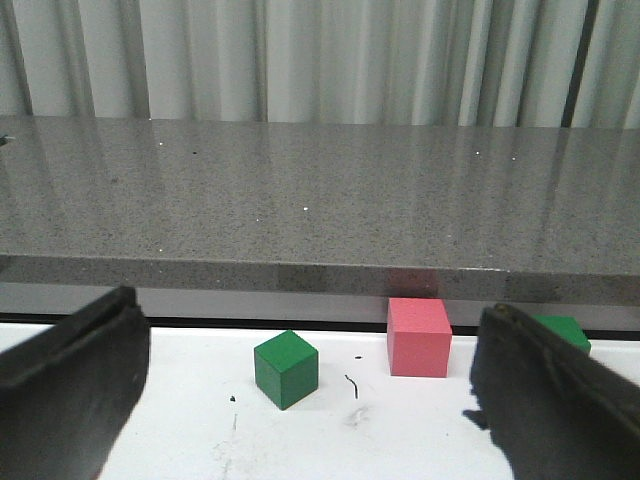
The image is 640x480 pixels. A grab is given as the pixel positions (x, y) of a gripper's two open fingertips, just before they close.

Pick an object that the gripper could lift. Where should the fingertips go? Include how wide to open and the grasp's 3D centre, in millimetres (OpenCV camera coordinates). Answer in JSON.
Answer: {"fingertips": [[250, 365], [323, 380]], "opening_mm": 79, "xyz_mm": [-35, 160, 506]}

